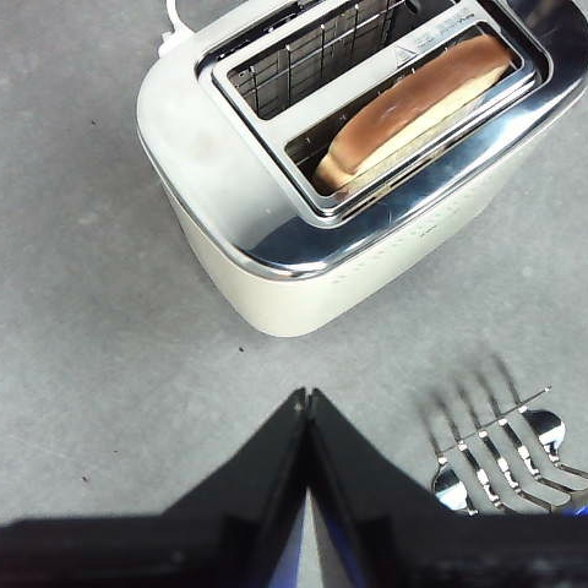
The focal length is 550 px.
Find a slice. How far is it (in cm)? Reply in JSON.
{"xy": [420, 116], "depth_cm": 25.9}
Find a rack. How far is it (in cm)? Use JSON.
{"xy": [506, 441], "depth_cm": 43.3}
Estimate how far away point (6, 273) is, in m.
0.452
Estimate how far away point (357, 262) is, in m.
0.294
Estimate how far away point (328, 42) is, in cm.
34.2
